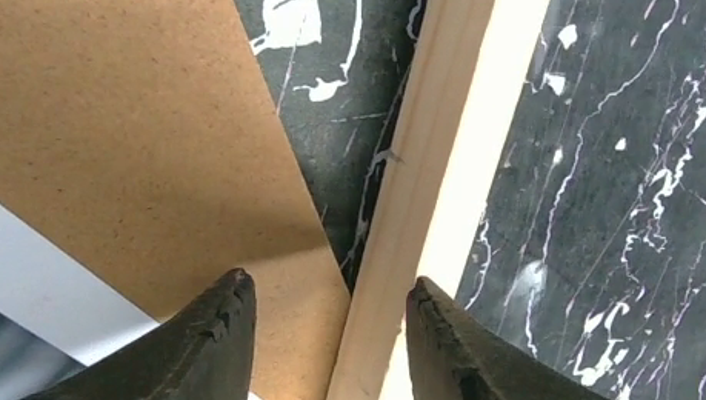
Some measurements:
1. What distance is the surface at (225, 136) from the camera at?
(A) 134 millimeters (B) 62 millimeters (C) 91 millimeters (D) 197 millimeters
(A) 134 millimeters
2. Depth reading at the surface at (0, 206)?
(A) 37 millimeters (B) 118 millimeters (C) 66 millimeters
(B) 118 millimeters
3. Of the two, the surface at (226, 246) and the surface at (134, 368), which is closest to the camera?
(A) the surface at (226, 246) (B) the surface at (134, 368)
(B) the surface at (134, 368)
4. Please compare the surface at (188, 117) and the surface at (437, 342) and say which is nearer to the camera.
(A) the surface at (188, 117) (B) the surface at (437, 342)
(B) the surface at (437, 342)
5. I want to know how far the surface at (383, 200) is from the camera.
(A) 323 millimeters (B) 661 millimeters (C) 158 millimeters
(C) 158 millimeters
